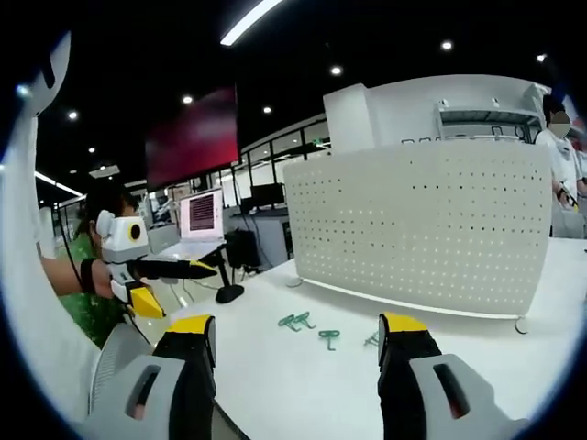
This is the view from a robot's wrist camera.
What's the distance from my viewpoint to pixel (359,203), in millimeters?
Somewhere near 430 mm.

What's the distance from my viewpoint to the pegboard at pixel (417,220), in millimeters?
Somewhere near 343 mm.

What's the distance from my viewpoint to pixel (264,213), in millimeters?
Somewhere near 2849 mm.

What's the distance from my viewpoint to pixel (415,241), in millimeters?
Somewhere near 354 mm.

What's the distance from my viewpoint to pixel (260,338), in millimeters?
Somewhere near 368 mm.

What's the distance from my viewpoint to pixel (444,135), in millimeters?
Somewhere near 1394 mm.

